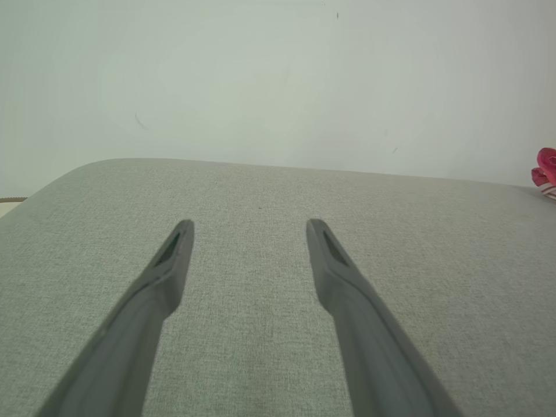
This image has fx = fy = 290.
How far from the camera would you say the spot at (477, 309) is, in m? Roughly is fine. Maybe 0.23 meters.
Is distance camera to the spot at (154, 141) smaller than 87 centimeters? Yep
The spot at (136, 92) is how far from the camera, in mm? The spot at (136, 92) sits about 545 millimeters away.
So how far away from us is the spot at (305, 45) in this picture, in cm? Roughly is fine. About 54 centimeters from the camera.
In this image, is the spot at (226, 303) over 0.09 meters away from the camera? Yep
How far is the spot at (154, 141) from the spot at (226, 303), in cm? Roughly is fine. About 50 centimeters, straight-line.
